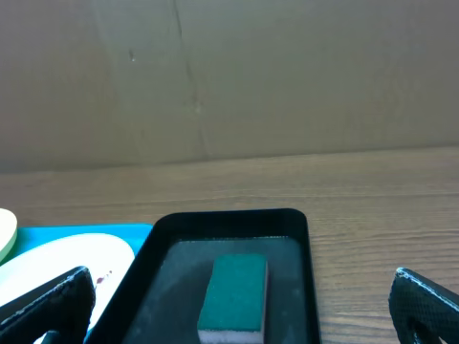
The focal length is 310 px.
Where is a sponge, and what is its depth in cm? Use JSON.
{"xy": [230, 320], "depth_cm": 26.1}
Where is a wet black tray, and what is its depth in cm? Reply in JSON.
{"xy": [150, 315], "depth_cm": 31.2}
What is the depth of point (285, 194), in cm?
49.6
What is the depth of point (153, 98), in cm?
59.8
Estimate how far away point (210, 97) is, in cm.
58.4
